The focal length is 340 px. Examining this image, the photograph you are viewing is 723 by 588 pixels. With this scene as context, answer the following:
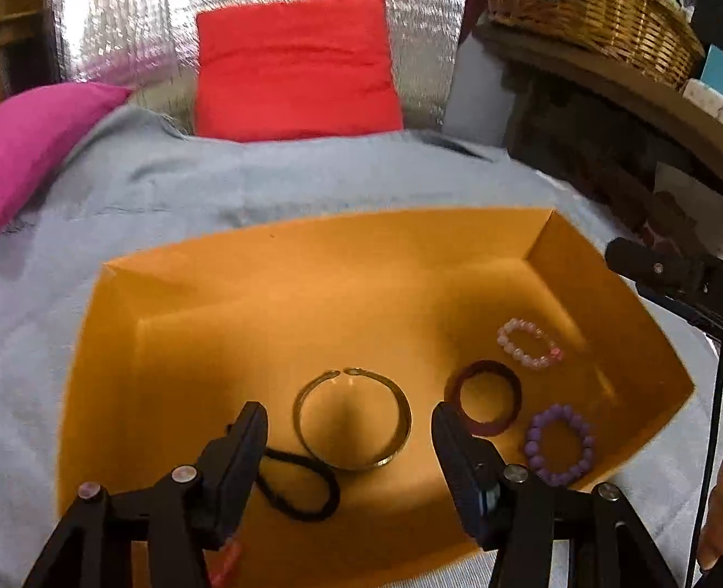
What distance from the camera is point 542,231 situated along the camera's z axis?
28.1 centimetres

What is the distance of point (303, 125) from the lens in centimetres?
54.1

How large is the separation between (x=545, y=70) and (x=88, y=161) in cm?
81.5

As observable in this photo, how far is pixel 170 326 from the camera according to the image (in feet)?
0.71

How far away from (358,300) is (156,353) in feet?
0.50

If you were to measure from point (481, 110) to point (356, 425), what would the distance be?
0.96 m

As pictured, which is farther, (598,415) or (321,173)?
(321,173)

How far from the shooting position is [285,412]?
0.598 feet

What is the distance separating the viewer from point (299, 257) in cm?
22.8

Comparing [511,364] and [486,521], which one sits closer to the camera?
[486,521]

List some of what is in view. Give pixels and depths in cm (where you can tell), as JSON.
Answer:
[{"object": "orange box", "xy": [237, 252], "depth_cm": 20.9}, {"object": "black hair tie", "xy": [301, 486]}, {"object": "gold bangle", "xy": [351, 420]}, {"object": "grey blanket", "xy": [292, 186], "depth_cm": 36.8}]

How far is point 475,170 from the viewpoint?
456 millimetres

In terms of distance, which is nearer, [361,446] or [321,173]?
[361,446]

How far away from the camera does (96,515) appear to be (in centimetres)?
4.6

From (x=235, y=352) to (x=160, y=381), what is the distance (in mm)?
56

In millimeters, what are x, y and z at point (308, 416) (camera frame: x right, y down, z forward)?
(-29, 68, 178)

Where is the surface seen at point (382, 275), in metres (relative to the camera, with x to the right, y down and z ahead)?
(0.016, -0.014, 0.261)

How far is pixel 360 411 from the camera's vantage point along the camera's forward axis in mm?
182
